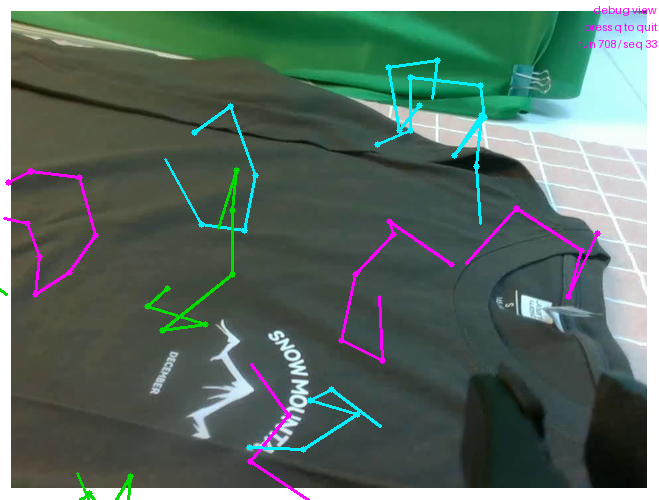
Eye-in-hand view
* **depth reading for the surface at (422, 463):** 27.3 cm.
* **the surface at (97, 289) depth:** 34.0 cm.
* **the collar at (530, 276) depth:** 40.0 cm.
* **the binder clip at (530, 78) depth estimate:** 60.4 cm.
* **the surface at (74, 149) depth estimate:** 45.1 cm.
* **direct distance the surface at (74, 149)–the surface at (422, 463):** 33.9 cm.
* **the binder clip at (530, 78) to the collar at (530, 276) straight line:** 28.5 cm.
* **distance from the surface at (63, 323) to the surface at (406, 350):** 18.4 cm.
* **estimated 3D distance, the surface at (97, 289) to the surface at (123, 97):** 24.8 cm.
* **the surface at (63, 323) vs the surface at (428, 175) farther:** The surface at (428, 175).
